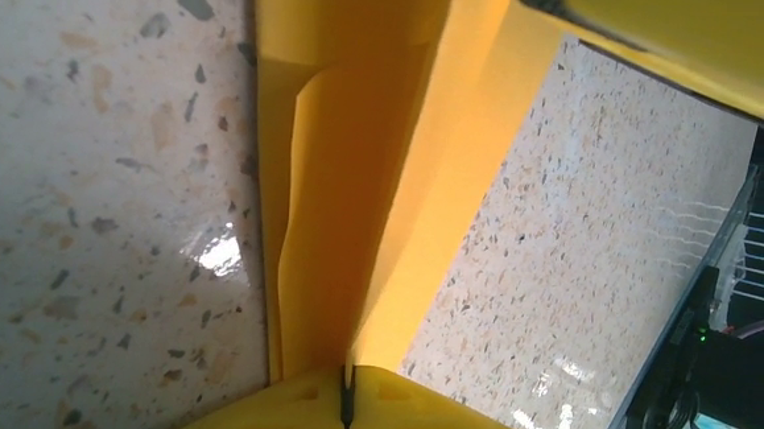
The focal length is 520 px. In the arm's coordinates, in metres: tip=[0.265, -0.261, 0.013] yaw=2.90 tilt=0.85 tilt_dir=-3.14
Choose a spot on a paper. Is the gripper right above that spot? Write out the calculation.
Paper: pixel (342, 100)
Where the gripper would land: (333, 385)
Error right in the picture ≈ -0.006 m
Error up in the picture ≈ 0.052 m
Picture right, in the arm's axes = (cos(yaw), sin(yaw)) = (cos(2.90), sin(2.90)) = (-0.971, 0.239)
Picture up, in the arm's axes = (-sin(yaw), cos(yaw)) = (-0.239, -0.971)
Move = error right × picture right + error up × picture up = -0.006 × (-0.971, 0.239) + 0.052 × (-0.239, -0.971) = (-0.007, -0.052) m
Goal = tip + move = (0.265, -0.261) + (-0.007, -0.052) = (0.258, -0.313) m
Distance to move = √((-0.007)² + (-0.052)²) = 0.052 m
Lined up (within 0.02 m)? 0.052 ≥ 0.02, so no
